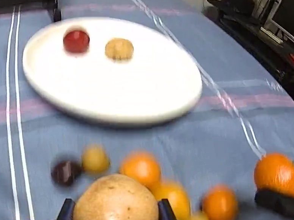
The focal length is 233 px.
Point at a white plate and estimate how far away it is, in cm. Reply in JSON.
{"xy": [115, 93], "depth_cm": 30.1}
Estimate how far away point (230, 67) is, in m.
0.403
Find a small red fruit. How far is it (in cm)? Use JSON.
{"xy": [76, 41], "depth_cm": 31.8}
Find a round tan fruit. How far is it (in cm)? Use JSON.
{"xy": [115, 217], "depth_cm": 9.9}
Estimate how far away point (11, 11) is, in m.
0.443
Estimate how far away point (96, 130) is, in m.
0.262
